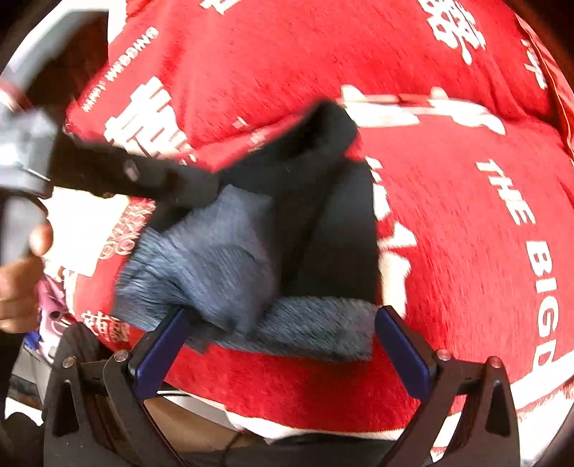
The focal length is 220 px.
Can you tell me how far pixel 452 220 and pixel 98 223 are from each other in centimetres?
84.5

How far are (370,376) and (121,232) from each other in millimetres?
561

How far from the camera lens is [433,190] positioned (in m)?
0.188

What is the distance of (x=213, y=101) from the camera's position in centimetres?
42.8

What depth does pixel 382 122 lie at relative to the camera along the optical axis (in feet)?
1.026

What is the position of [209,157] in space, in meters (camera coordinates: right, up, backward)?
(-0.183, 0.221, -0.509)

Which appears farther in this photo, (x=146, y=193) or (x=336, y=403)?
(x=336, y=403)

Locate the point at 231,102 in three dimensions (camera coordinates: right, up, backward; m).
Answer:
(-0.114, 0.327, -0.423)

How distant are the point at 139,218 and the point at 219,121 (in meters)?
0.306

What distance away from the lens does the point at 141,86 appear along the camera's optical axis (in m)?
0.415

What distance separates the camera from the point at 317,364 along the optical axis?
15.1 cm

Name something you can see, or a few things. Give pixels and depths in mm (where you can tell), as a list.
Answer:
- red blanket [467,252]: 141 mm
- pants [323,216]

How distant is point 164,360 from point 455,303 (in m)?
0.194

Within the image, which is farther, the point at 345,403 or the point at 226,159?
the point at 226,159

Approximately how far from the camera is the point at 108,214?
0.540 meters

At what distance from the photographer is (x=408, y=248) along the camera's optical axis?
16.7 cm

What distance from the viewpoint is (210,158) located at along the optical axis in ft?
1.623

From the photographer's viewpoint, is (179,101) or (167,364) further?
(179,101)
